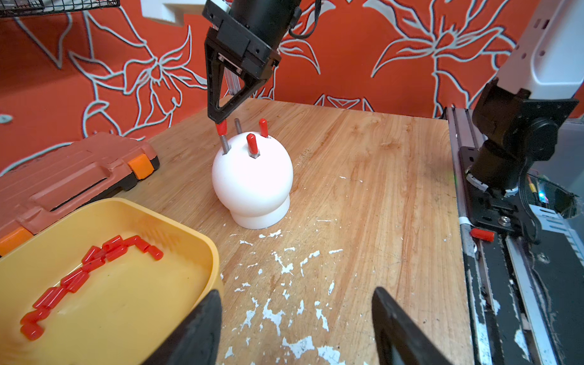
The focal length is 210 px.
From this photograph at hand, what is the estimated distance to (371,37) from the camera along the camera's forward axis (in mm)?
577

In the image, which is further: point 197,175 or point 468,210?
point 197,175

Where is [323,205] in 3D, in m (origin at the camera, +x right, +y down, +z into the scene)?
(0.052, 0.035, 0.352)

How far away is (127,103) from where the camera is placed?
56.7cm

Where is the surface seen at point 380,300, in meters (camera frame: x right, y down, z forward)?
(0.035, 0.044, 0.085)

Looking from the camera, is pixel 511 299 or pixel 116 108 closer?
pixel 511 299

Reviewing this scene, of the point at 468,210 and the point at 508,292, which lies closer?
the point at 508,292

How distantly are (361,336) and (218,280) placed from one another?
6.06 inches

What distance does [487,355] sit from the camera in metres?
0.20

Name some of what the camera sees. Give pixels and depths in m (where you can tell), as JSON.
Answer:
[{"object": "sleeve", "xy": [221, 128]}, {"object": "white dome", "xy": [252, 182], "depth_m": 0.266}]

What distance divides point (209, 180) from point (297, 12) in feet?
1.03

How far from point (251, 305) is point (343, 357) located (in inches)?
4.20

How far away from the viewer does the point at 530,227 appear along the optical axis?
0.27 meters

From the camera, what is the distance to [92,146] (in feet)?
1.49

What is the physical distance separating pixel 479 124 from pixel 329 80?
476 mm

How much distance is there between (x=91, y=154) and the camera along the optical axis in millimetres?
425

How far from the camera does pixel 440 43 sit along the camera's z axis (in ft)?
1.70

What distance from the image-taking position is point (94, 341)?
23.1 centimetres
